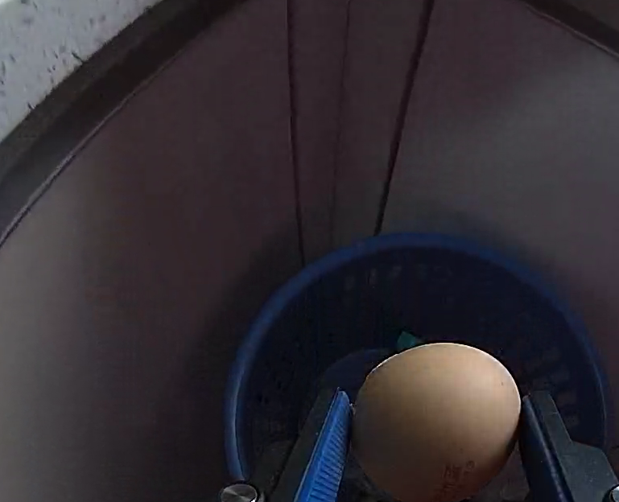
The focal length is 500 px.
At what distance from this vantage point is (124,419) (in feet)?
0.862

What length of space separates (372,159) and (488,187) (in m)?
0.089

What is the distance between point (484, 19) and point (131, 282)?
0.655 ft

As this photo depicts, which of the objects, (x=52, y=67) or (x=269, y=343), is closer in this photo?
(x=52, y=67)

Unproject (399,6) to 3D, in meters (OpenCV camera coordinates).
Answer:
(0.040, -0.125, 0.229)

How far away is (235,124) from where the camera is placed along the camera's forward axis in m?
0.227

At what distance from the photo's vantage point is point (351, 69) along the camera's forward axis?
290 millimetres

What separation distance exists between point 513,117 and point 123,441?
288 millimetres

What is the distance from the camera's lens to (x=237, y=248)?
11.95 inches

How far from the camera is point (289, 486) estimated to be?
80 mm

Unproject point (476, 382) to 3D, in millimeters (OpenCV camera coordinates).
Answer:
(35, 28, 99)

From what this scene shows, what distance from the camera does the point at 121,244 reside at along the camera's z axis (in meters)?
0.195

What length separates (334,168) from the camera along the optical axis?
1.265 ft

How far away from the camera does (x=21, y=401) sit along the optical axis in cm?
17.1

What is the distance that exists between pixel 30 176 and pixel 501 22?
200mm

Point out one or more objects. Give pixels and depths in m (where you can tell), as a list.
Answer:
- brown egg [439,425]: 0.096 m
- blue mesh basket [268,349]

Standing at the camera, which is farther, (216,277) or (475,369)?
(216,277)
